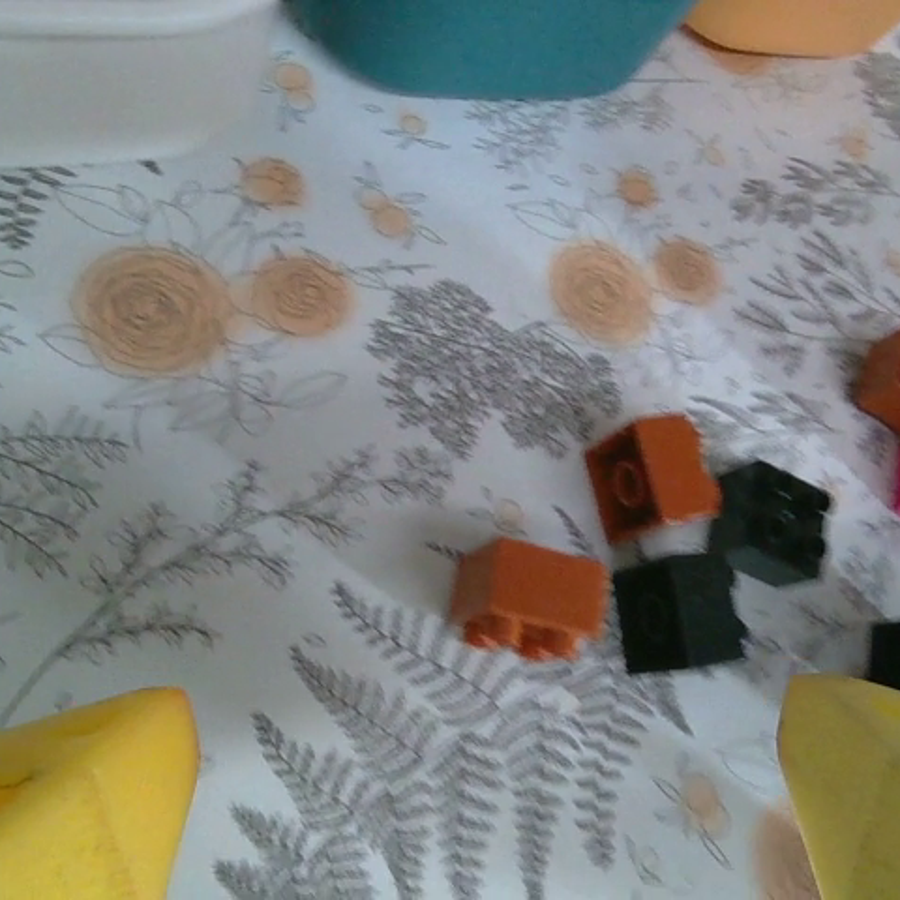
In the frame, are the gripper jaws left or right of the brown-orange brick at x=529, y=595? Left
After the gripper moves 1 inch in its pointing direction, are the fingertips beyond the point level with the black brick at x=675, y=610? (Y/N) N
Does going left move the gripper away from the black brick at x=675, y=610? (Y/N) Y
